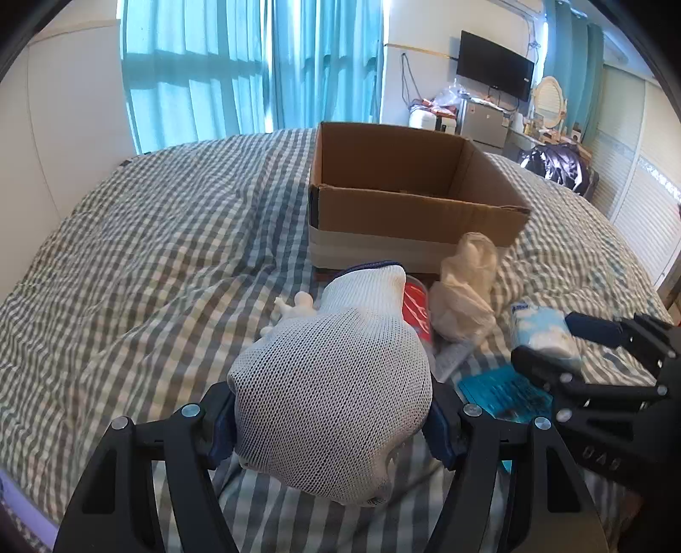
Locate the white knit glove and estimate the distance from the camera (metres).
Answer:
[336,383], 0.074 metres

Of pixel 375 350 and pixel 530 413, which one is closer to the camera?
pixel 375 350

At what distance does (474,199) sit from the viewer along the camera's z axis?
0.299 metres

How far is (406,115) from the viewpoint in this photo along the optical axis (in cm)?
170.8

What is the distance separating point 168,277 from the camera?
246 millimetres

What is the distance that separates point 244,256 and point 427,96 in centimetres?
216.5

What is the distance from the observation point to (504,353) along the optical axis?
0.193 m

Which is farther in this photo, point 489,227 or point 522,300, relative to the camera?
point 522,300

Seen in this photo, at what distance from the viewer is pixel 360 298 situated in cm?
11.7

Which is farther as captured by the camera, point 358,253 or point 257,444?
point 358,253

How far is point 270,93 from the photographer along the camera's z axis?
5.325 ft

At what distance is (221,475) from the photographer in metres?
0.136

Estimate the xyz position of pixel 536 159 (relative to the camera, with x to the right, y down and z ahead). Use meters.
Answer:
(1.067, -0.687, 0.916)

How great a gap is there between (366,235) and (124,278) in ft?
0.912

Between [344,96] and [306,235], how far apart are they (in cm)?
211.7

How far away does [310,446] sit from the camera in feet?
0.217

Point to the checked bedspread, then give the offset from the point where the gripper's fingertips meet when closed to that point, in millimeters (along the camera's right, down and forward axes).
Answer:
[149,264], offset (-205, -66, 115)

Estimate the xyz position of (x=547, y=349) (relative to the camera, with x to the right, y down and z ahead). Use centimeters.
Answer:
(13.1, 3.5, 11.6)

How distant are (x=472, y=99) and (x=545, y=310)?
79.12 inches
